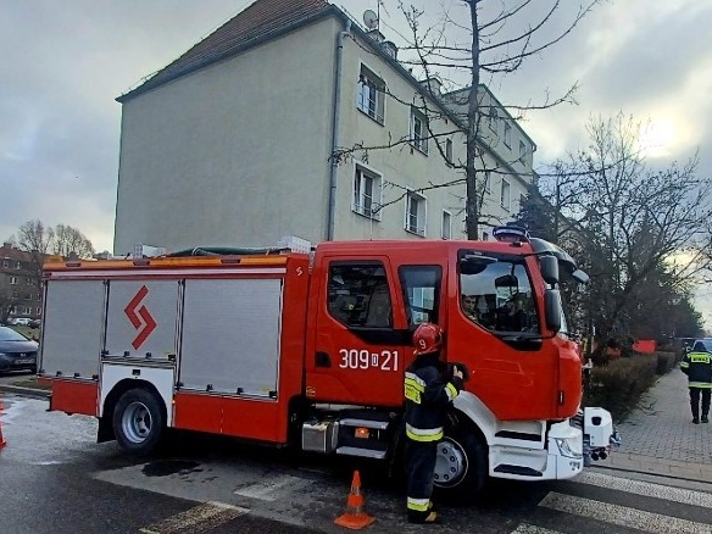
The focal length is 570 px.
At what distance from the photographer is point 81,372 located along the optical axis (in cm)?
803

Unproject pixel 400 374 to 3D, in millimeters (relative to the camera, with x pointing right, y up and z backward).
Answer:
(460, -1094, -5774)

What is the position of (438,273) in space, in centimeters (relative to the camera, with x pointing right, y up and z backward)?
(84, -7, -575)

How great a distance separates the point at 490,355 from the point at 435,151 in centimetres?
1656

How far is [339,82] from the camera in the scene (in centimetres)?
1568

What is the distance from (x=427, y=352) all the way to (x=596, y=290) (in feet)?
30.7

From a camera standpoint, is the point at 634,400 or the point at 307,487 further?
the point at 634,400

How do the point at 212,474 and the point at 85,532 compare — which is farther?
the point at 212,474

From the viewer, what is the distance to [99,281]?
7968mm

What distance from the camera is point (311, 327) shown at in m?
6.32

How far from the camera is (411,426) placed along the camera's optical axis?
5.09 metres

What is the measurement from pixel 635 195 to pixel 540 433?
33.2 feet

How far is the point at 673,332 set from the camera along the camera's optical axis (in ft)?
138

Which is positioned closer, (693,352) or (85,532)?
(85,532)

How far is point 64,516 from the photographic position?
17.5 feet

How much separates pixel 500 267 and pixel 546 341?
0.85m

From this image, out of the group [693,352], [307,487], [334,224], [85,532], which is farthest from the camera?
[334,224]

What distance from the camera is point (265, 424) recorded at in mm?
6459

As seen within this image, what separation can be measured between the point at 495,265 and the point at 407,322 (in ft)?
3.48

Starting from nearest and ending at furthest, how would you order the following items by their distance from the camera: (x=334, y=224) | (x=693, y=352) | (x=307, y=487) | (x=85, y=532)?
(x=85, y=532)
(x=307, y=487)
(x=693, y=352)
(x=334, y=224)

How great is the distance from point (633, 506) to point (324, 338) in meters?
3.60

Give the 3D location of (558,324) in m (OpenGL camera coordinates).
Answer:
(1.91, -0.54, -5.22)

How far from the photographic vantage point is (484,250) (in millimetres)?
5654
